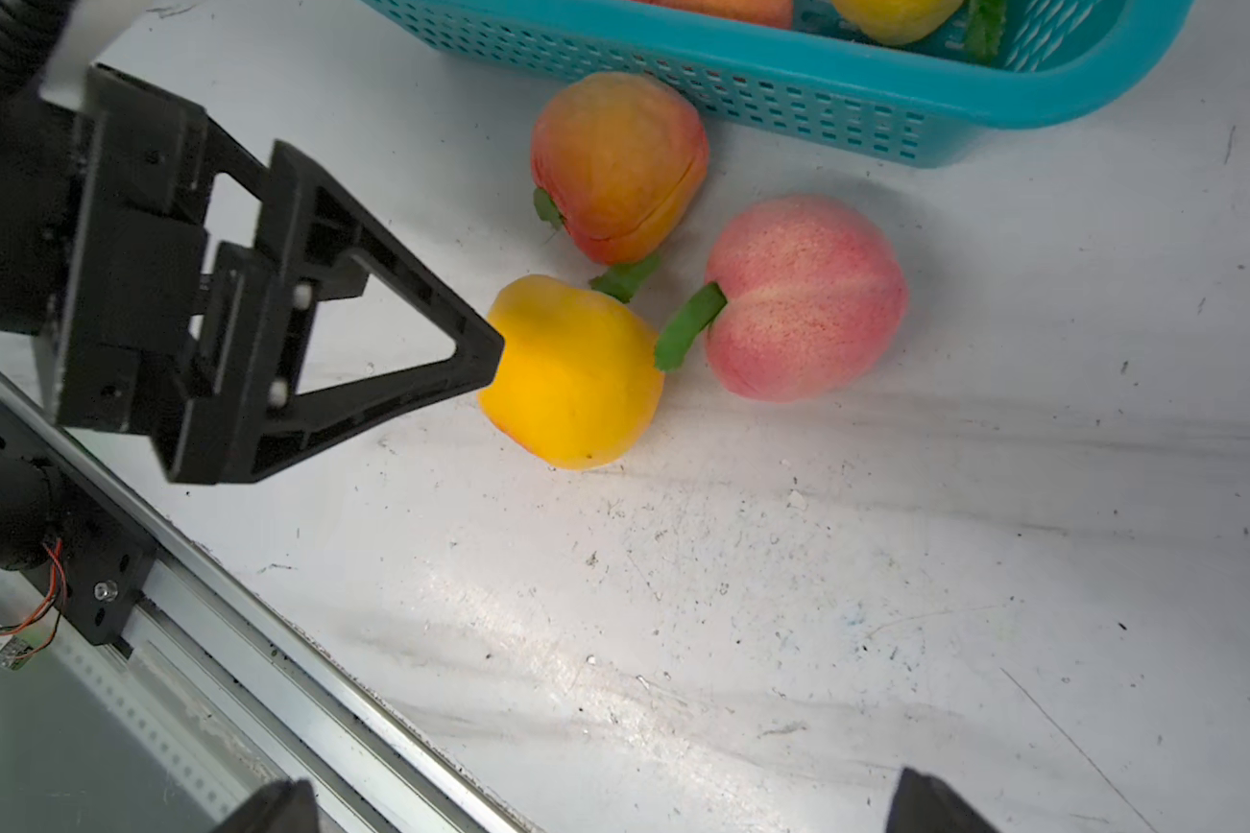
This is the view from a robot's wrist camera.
### Estimate how far from the lens the turquoise basket is. In inches, please. Return JSON.
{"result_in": 6.6}

### Tell me the distance from the camera to the green leaf seen at (702, 308). In inches, please. Return JSON.
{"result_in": 9.3}

### narrower than 6.8 inches, the yellow-orange round toy peach seen at (618, 135)? Return JSON.
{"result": true}

### I'm wondering how far the green leaf seen at (702, 308) is from the turquoise basket seen at (1112, 28). In inches, please. Return JSON.
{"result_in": 5.1}

### The yellow-orange round toy peach seen at (618, 135) — depth? In inches, please. Return JSON.
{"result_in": 10.0}

